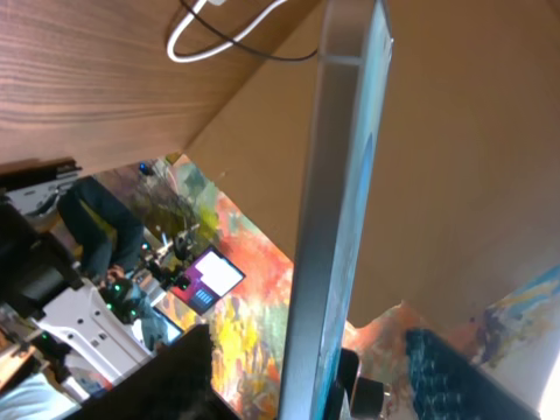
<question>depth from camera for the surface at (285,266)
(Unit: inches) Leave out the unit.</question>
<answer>108</answer>
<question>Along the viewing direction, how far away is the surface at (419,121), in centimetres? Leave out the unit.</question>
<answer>77</answer>
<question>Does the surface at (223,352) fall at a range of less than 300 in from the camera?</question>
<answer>Yes.</answer>
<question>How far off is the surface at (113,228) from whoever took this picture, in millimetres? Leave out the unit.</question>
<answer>1741</answer>
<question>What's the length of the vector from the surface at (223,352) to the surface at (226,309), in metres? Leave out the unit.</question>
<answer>0.42</answer>
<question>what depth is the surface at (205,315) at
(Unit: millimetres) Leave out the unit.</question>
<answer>2929</answer>
